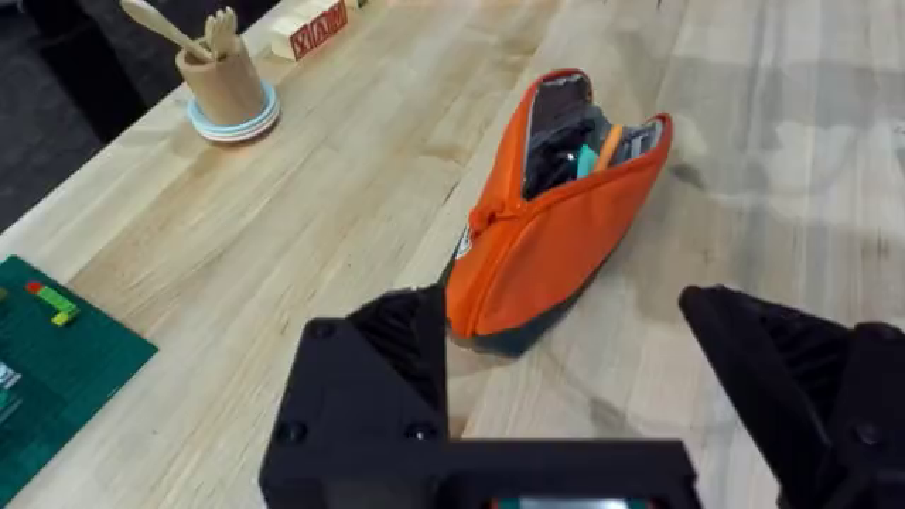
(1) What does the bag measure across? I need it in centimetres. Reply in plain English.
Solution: 10 centimetres wide.
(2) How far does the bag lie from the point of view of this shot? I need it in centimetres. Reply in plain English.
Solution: The camera is 32 centimetres from the bag.
